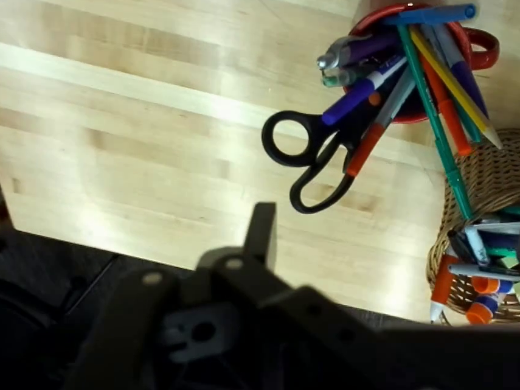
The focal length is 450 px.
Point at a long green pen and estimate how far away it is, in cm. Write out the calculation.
Location: (441, 140)
Opposite edges: (399, 25), (468, 219)
Size in pixels = sqrt((468 - 399)**2 + (219 - 25)**2) = 206 px
True size ~ 15.0 cm
Distance from the camera = focal length * true size / size in pixels = 450 * 15.0 / 206 = 32.8 cm
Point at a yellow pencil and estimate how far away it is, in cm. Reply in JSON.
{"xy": [478, 118], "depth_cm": 28.0}
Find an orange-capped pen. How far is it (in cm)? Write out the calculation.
Location: (446, 107)
Opposite edges: (422, 54), (467, 155)
Size in pixels = sqrt((467 - 422)**2 + (155 - 54)**2) = 111 px
True size ~ 7.9 cm
Distance from the camera = focal length * true size / size in pixels = 450 * 7.9 / 111 = 32.0 cm
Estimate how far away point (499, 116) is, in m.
0.42
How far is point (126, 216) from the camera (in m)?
0.56
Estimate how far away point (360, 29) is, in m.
0.30
